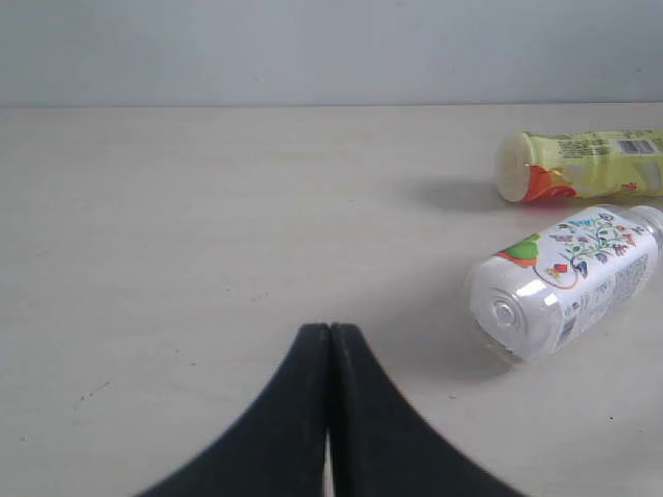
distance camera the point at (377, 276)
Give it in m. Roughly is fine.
It's about 0.40 m away.
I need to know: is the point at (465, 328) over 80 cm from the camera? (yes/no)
No
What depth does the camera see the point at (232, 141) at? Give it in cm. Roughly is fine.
Looks like 57 cm.
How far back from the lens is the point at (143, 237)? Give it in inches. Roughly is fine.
Roughly 17 in from the viewpoint.
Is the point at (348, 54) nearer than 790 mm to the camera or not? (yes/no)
Yes
